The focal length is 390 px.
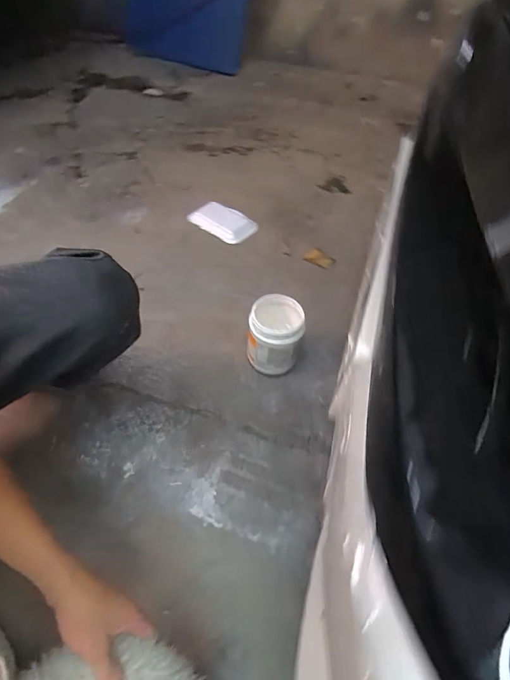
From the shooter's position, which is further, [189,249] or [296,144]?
[296,144]

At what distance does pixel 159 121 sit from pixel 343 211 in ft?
2.519

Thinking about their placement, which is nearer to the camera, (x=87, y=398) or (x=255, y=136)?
(x=87, y=398)

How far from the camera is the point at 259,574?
1.891ft

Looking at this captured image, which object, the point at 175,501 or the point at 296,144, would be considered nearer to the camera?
the point at 175,501

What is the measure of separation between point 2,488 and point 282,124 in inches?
53.50

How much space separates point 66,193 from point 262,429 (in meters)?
0.809

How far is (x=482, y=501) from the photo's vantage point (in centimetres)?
18.0

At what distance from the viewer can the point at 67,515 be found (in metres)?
0.590

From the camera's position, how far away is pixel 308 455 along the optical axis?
67.9 cm

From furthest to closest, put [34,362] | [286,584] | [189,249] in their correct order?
[189,249] → [286,584] → [34,362]

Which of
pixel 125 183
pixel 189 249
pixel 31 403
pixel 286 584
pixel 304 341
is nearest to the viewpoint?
pixel 286 584

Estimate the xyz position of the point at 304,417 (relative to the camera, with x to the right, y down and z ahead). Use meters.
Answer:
(0.088, 0.138, 0.718)

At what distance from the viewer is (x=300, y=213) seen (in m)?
1.092

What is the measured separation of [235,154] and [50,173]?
1.823ft

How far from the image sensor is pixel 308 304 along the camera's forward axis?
0.855 m

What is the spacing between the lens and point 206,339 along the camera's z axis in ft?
2.683

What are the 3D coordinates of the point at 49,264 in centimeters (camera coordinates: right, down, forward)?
(-22.2, -8.3, 40.9)

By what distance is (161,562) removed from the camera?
0.579 meters

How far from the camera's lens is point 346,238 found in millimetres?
972

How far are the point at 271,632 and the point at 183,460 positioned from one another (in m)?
0.265

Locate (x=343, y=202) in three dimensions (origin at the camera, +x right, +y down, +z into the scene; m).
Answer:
(0.248, -0.387, 1.080)

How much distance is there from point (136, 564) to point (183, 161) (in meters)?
0.998
